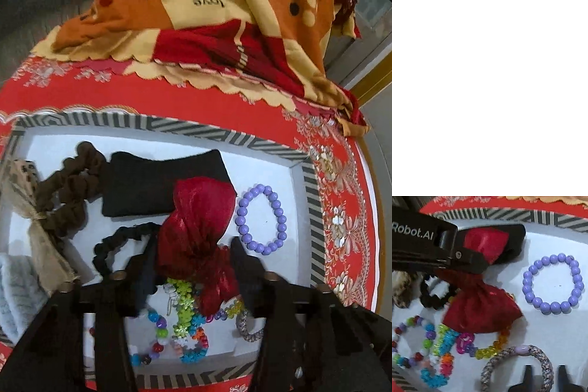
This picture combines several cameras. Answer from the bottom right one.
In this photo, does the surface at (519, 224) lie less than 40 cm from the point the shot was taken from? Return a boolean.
true

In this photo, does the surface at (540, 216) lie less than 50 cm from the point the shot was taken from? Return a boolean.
true

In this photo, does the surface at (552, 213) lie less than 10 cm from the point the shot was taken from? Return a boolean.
false

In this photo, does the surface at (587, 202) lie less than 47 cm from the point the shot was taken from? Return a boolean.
true

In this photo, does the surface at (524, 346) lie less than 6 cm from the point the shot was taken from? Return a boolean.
false

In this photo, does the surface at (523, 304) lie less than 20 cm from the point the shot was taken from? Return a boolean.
true

